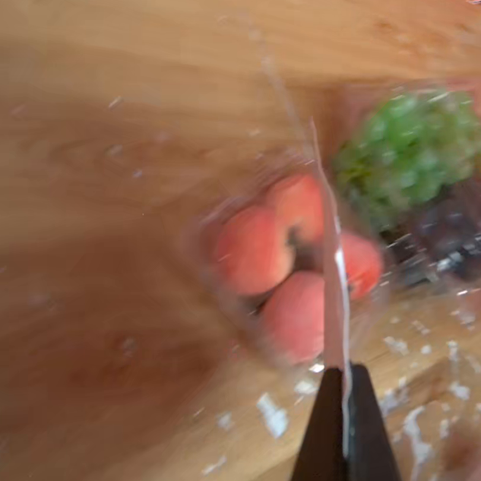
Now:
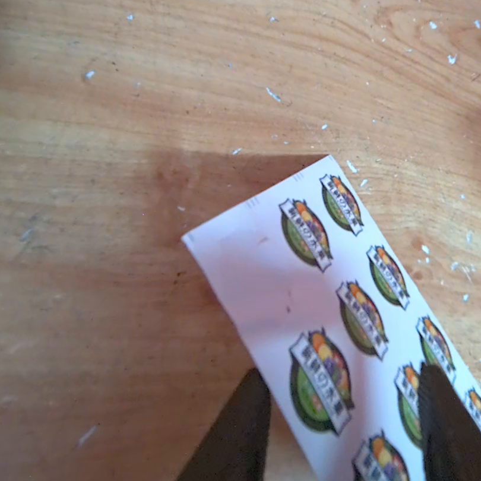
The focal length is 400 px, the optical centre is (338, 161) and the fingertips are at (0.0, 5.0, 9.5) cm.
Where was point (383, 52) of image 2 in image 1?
[62, 186]
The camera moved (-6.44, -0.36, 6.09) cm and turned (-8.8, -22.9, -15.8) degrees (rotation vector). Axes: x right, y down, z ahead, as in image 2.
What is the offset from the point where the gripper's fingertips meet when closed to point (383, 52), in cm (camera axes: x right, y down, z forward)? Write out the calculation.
Same point in image 1: (62, 186)
Lens distortion: small
Corrected for the turn = (62, 186) rotated by (8.8, 22.9, 15.8) degrees = (262, 80)
Disparity in x = 262 - 383 = -121 px
Pixels from centre = 262 - 338 = -76 px
Depth = (focal length * move right - pixels from centre * move ahead) / disparity = (400 * (-6.44) - (-76) * 6.09) / (-121) = (-2576 - (-462.84)) / (-121) = -2113.16 / (-121) = 17.5 cm
Right of the camera ≈ 2.0 cm
Down from the camera ≈ -4.5 cm
From the fingertips = (right, down, depth) - fingertips = (2.0, -4.5, 17.5) - (0.0, 5.0, 9.5) = (2.0, -9.5, 8.0) cm
Is that point where the fingertips would close? no
